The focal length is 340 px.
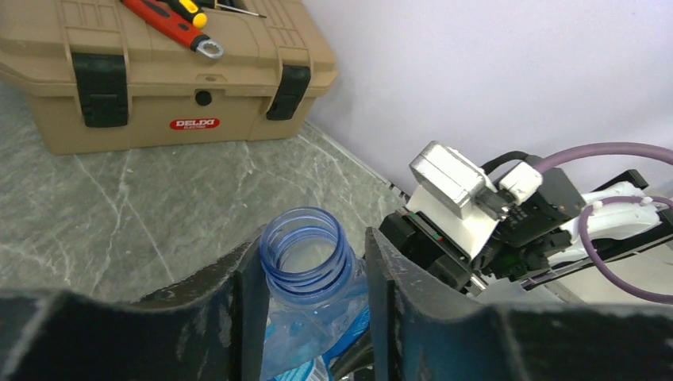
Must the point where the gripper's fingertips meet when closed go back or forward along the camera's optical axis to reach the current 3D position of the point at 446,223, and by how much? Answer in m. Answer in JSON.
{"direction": "forward", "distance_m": 0.084}

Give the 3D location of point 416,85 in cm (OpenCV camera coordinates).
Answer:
(15.5, -20.7, 65.9)

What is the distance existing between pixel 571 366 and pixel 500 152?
0.70m

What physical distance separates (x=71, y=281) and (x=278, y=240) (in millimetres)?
434

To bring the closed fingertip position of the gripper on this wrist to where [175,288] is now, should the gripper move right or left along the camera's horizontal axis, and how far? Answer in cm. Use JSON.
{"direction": "left", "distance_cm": 3.2}

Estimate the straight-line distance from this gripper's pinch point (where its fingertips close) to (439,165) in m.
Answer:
0.10

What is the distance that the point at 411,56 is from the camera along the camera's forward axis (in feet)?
2.07

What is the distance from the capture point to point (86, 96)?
406 mm

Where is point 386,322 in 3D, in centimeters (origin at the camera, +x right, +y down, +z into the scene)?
(1.4, 3.6, 9.4)

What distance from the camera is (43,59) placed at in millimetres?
370

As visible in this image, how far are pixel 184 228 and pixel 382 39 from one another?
48.1 centimetres

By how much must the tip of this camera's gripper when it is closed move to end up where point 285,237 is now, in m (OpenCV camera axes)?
(-0.015, 0.002, -0.003)

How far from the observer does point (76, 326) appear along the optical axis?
4.1cm

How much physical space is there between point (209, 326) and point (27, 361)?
0.134 ft

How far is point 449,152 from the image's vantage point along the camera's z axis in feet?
0.69

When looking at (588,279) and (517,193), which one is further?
(588,279)

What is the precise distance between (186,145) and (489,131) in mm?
561

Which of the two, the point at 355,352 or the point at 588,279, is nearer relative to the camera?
the point at 355,352

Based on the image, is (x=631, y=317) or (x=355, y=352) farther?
(x=355, y=352)

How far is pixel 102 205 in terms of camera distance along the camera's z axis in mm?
495

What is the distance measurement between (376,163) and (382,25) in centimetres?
30.7

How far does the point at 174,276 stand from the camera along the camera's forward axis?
1.586 ft

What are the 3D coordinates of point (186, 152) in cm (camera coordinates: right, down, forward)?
(-26.4, -7.2, 60.3)

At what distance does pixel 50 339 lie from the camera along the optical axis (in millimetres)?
37

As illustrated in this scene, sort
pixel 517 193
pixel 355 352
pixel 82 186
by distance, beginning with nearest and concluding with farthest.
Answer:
pixel 517 193, pixel 355 352, pixel 82 186

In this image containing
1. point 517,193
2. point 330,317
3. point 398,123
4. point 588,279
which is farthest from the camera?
point 588,279

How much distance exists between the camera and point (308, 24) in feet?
1.95
